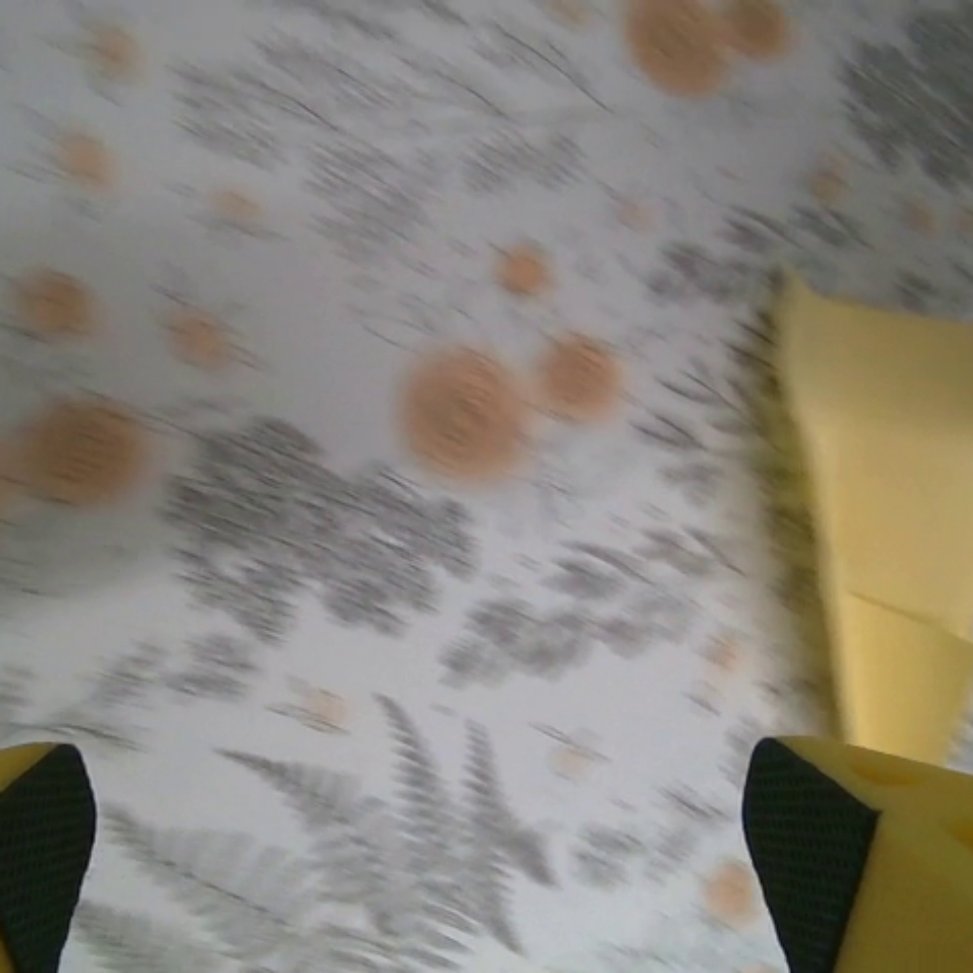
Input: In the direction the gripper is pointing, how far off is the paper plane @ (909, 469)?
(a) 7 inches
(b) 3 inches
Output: a
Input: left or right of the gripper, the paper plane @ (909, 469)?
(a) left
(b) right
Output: b
